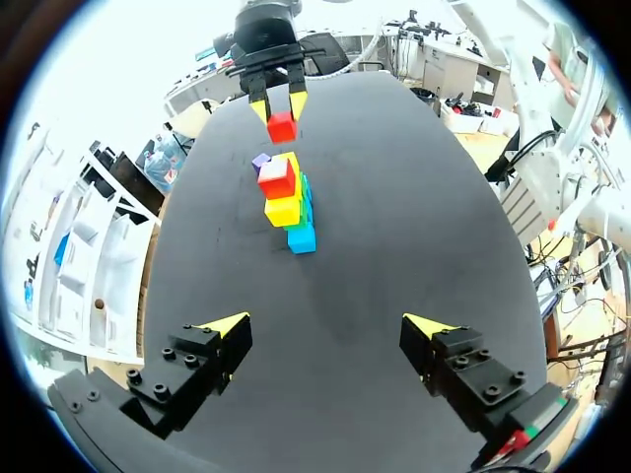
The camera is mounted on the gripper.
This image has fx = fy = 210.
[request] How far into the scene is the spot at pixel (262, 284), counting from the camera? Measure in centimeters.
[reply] 26.7 centimeters
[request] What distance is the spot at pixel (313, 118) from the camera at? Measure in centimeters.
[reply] 43.8 centimeters
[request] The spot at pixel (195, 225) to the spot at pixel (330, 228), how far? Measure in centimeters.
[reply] 25.6 centimeters
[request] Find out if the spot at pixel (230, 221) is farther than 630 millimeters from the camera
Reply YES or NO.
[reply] NO
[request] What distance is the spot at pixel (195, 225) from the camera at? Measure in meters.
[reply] 0.337 meters
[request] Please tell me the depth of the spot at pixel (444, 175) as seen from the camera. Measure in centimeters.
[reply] 30.9 centimeters
